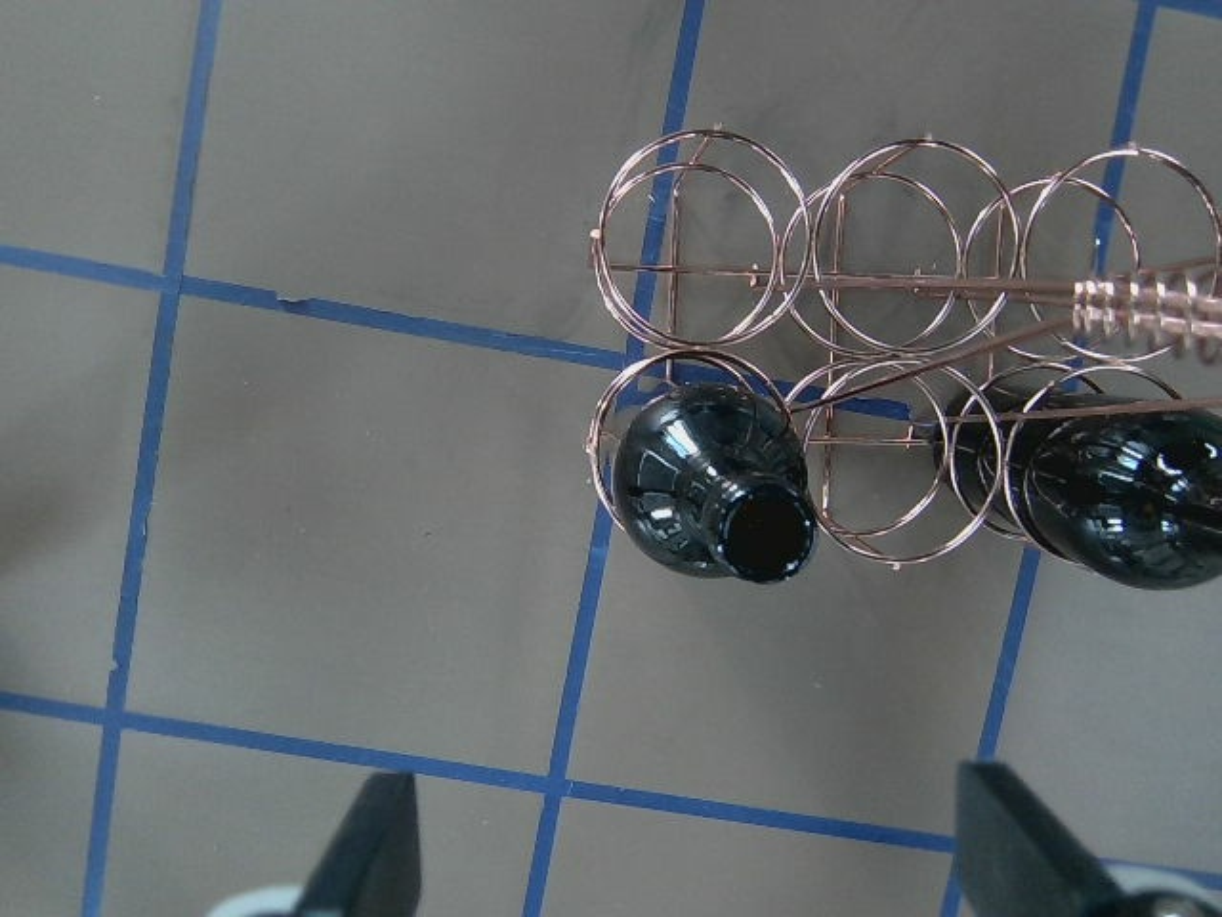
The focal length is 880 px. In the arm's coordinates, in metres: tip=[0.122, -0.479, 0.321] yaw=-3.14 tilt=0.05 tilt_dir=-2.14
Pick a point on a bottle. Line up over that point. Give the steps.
Bottle: at (739, 526)
Where the gripper would land: (622, 539)
Error right in the picture ≈ 0.021 m
Error up in the picture ≈ 0.038 m
Picture right, in the arm's axes = (cos(yaw), sin(yaw)) = (cos(-3.14), sin(-3.14)) = (-1.000, -0.002)
Picture up, in the arm's axes = (-sin(yaw), cos(yaw)) = (0.002, -1.000)
Move = error right · picture right + error up · picture up = 0.021 · (-1.000, -0.002) + 0.038 · (0.002, -1.000) = (-0.021, -0.038) m
New position = tip + move = (0.122, -0.479) + (-0.021, -0.038) = (0.101, -0.517) m
Length of the move = √((-0.021)² + (-0.038)²) = 0.043 m
Lined up already (within 0.02 m)? 0.043 ≥ 0.02, so no
